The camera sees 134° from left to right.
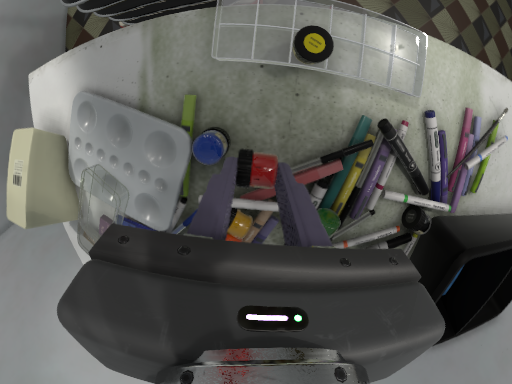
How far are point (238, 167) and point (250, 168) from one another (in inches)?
0.42

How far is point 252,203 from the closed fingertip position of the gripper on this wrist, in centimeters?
6.1

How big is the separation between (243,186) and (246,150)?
0.034 metres

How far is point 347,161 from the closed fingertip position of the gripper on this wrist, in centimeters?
11.1

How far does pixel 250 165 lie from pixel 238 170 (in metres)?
0.011

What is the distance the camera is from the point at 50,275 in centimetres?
42.8

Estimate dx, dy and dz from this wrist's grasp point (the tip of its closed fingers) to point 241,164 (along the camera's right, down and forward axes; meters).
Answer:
(-0.013, -0.005, -0.014)

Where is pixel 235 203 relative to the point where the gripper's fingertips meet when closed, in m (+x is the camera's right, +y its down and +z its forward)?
(-0.025, 0.033, 0.050)

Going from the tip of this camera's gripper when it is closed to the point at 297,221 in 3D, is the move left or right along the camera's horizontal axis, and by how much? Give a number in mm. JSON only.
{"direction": "right", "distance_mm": 22}

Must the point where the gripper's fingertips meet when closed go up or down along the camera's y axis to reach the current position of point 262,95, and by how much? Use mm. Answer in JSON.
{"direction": "up", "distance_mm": 86}

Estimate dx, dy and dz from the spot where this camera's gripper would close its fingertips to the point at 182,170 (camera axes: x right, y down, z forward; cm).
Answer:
(-8.8, -0.6, 4.4)

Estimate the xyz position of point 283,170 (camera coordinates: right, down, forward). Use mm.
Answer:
(23, -18, 184)

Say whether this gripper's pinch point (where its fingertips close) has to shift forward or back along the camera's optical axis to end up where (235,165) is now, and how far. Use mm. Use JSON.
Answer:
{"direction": "back", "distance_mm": 27}

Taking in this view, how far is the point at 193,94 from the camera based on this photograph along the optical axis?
8.93 inches

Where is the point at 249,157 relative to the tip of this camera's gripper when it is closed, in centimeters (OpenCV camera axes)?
(-0.6, -1.1, -1.3)

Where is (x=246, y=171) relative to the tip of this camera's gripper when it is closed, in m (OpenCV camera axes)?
(-0.009, 0.001, -0.014)

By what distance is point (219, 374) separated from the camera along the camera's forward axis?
3.2 cm

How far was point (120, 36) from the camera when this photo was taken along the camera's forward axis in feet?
0.630

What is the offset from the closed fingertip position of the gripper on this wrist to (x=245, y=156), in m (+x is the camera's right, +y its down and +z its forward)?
(-0.010, -0.012, -0.013)

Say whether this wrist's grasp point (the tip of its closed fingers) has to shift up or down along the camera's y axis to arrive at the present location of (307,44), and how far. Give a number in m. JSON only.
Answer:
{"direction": "up", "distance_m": 0.113}
